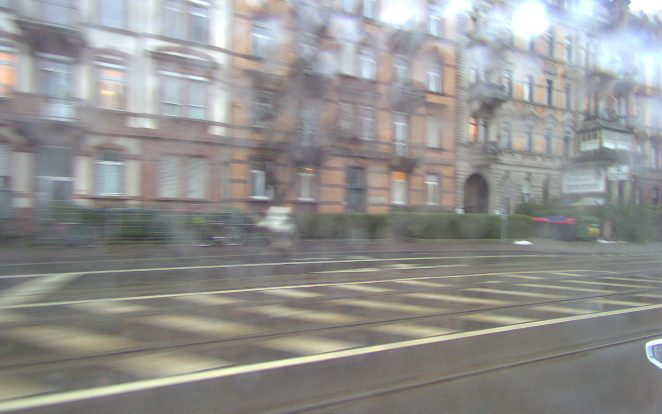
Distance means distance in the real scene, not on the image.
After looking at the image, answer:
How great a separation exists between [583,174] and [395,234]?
532 inches

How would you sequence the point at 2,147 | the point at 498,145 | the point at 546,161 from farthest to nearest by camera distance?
the point at 546,161 > the point at 498,145 > the point at 2,147

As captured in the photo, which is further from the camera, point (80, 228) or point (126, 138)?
point (126, 138)

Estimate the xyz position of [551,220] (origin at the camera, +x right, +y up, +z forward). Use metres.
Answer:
(13.32, -0.63, 20.78)

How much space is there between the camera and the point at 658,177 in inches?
1302

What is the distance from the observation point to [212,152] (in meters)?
17.0

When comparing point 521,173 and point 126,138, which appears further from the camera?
point 521,173

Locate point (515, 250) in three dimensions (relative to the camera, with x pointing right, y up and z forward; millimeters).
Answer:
(9390, -2054, 17488)

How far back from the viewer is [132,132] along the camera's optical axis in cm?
1580

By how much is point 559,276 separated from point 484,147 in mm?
16080

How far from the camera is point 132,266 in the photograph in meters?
12.0

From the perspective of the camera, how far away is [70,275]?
36.7 feet

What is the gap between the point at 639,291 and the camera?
266 inches

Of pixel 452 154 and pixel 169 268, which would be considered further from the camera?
pixel 452 154

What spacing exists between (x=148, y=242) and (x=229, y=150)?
22.8ft

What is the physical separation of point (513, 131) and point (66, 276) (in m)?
27.4

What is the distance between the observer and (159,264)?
40.3 feet

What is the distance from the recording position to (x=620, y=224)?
20560mm

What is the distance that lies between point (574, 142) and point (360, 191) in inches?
785

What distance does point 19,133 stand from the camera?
46.5 feet

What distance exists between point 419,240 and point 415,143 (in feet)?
26.9

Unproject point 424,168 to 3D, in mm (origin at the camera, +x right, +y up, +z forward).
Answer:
(5982, 2604, 22305)

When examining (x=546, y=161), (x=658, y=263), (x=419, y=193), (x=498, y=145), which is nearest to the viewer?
(x=658, y=263)
